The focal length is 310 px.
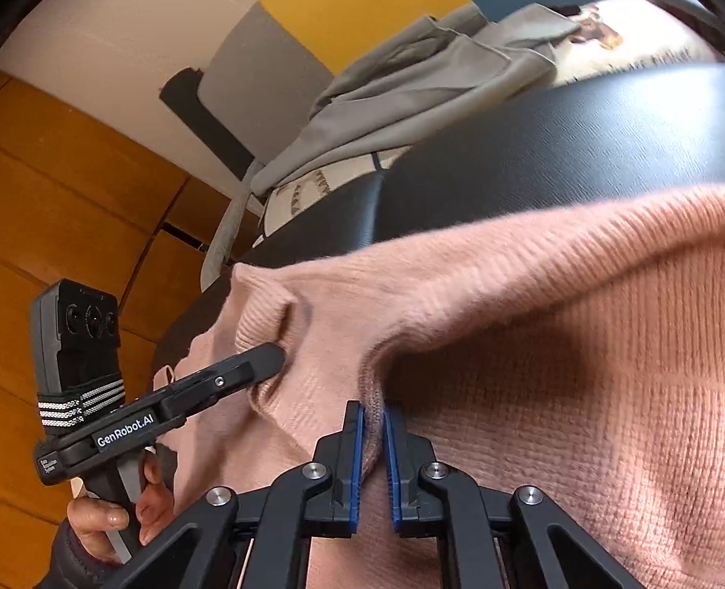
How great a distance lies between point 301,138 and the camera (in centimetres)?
62.6

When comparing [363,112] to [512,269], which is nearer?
[512,269]

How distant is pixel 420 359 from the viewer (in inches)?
4.69

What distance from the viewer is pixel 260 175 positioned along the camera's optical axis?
742 mm

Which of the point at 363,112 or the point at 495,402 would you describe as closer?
the point at 495,402

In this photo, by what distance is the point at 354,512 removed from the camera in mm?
60

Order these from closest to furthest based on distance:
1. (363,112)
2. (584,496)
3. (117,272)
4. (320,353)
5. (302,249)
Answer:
(584,496)
(320,353)
(302,249)
(363,112)
(117,272)

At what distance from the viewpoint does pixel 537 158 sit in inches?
5.98

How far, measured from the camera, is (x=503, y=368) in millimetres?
101

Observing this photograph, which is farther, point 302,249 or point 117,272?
point 117,272

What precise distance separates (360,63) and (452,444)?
0.671 meters

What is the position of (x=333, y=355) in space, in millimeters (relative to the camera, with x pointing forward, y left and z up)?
(143, 13, -29)

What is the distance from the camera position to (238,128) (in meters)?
0.781

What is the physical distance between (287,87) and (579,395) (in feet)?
2.796

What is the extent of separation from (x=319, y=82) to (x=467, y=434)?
79.3 centimetres

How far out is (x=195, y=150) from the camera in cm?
105.9

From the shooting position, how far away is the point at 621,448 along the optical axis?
5.9 cm

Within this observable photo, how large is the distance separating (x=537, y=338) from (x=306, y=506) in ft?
0.291

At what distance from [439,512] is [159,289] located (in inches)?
45.99

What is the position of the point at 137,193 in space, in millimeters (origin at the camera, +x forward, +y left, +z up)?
(946, 895, 434)

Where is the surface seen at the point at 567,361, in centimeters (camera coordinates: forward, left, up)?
(8.4, -6.8, -2.0)

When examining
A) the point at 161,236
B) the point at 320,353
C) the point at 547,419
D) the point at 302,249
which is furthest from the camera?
the point at 161,236

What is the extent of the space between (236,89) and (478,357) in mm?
925
